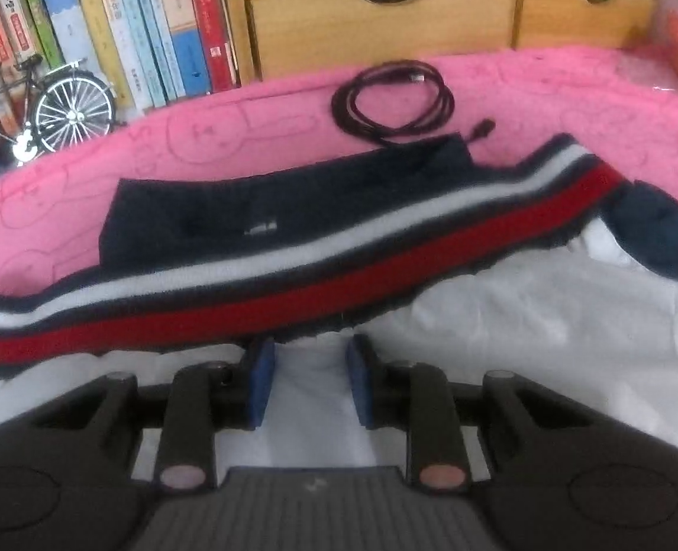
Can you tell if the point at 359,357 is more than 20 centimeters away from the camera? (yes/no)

No.

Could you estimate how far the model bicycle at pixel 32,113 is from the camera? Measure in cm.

Roughly 25.1 centimeters.

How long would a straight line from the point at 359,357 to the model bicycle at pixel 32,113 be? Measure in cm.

Somewhere around 29.5 centimeters.

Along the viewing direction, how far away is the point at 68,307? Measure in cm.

Estimated at 15.1 centimeters.

